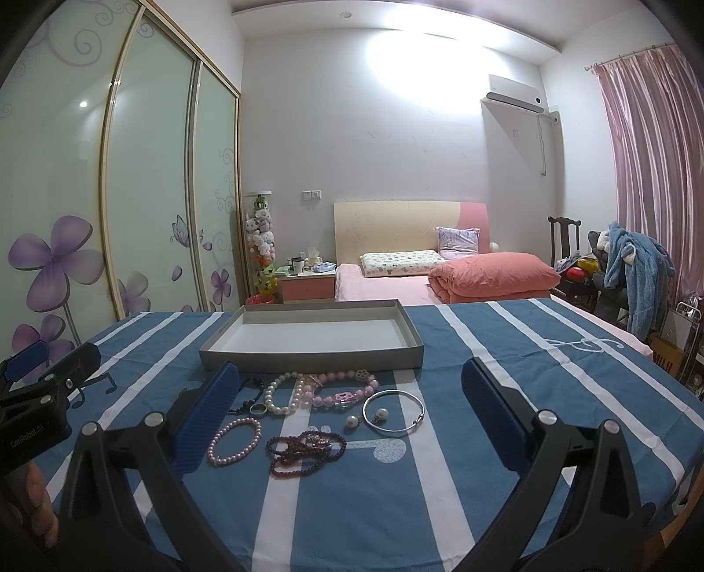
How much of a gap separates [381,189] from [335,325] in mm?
2108

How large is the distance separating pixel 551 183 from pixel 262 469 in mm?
3544

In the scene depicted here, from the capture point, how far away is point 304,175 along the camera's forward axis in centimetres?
231.1

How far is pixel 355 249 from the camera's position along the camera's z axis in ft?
7.912

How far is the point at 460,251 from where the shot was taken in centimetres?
227.9

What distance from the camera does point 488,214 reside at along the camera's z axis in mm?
2436

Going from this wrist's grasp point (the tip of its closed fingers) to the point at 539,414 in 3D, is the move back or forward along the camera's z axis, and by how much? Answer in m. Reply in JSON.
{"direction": "back", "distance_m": 0.067}

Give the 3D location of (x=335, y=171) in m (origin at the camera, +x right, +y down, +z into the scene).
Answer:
(-0.143, -1.052, 2.313)

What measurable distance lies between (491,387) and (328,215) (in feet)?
8.002

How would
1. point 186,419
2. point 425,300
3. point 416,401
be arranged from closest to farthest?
point 186,419, point 416,401, point 425,300

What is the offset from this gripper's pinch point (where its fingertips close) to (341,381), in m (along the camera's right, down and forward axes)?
(-0.013, 0.087, 0.212)

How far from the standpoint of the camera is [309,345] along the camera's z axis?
0.444m

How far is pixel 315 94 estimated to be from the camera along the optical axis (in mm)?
2106

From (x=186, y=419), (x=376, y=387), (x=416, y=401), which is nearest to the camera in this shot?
(x=186, y=419)

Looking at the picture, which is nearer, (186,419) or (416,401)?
(186,419)

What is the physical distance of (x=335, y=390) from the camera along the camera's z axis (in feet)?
1.058

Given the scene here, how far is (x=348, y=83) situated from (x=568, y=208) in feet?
9.007

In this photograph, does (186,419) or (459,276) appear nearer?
(186,419)

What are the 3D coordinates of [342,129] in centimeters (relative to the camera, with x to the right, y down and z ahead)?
(-8.0, -146.3, 221.1)

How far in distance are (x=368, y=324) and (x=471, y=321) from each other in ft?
0.682

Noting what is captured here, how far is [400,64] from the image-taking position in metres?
2.024

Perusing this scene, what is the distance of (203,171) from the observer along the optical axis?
1611 millimetres

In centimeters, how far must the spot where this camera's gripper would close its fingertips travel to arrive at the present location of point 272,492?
16.0

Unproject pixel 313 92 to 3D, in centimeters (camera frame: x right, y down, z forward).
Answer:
(-36.3, -187.3, 209.8)

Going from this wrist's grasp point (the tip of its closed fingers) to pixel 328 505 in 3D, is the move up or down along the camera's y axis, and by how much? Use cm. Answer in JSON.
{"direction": "down", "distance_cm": 13.8}

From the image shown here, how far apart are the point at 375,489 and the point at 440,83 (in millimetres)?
3084

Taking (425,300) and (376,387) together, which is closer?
(376,387)
